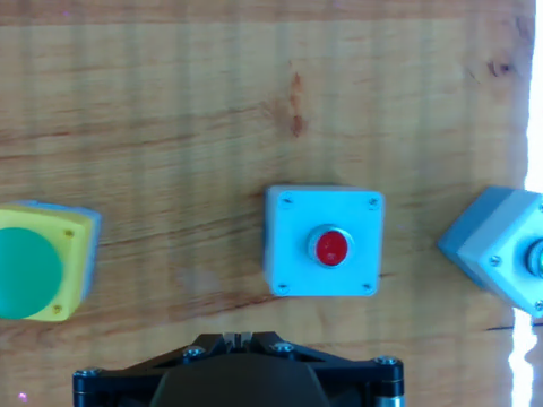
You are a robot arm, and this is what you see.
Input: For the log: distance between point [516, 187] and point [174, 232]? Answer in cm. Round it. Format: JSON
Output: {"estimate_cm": 30}
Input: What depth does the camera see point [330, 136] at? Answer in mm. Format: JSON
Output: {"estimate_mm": 436}
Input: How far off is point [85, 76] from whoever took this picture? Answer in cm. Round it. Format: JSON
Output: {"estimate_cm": 40}
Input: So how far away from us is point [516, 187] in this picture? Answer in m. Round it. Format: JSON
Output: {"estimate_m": 0.47}
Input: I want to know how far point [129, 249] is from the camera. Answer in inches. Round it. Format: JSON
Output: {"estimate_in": 17}
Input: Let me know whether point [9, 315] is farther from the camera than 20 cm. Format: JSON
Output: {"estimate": true}
